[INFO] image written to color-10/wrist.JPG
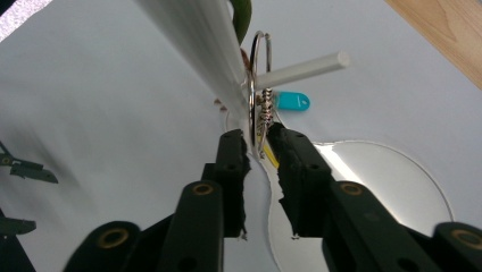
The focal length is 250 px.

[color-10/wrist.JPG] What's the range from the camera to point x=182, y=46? 6.9 centimetres
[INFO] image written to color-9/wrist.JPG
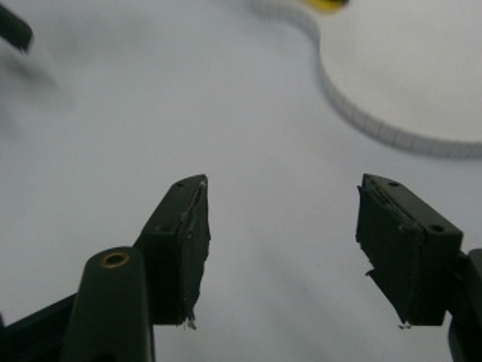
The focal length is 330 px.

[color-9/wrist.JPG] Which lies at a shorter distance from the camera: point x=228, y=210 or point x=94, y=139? Point x=228, y=210
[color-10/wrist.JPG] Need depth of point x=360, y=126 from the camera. 25.2 centimetres
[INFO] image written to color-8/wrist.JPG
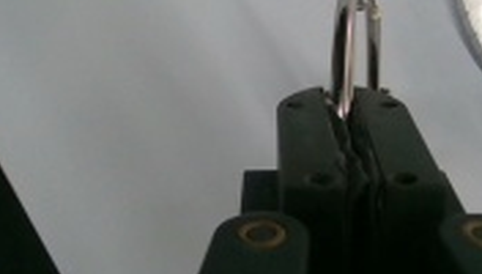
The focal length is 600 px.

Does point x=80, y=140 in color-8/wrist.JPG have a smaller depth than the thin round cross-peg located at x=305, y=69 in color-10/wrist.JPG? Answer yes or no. No
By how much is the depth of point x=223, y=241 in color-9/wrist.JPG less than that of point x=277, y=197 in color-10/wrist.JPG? 6.0 centimetres
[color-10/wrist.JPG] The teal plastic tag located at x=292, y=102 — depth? 25.6 centimetres
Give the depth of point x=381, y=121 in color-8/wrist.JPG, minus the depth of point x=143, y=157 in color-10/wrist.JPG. -18.0 centimetres
